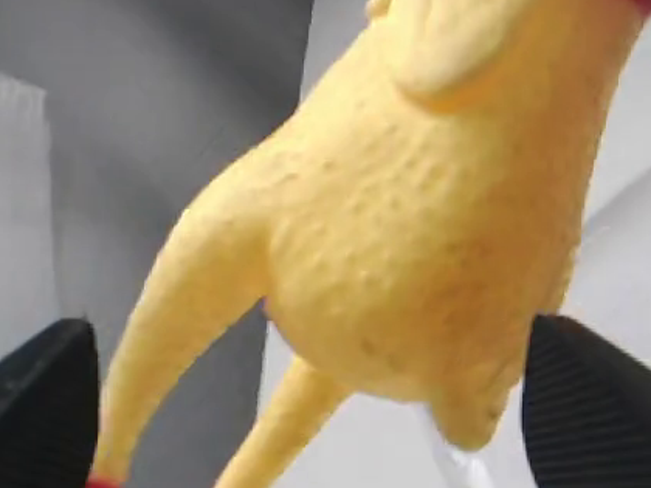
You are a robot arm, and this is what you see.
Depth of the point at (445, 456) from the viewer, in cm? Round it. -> Approx. 46 centimeters.
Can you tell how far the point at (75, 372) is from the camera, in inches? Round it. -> Approx. 4 inches.
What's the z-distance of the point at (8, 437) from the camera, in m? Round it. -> Approx. 0.09 meters.
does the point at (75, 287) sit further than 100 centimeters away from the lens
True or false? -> False.
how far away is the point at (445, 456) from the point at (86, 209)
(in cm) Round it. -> Approx. 46 centimeters.
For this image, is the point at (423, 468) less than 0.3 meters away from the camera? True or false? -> False.
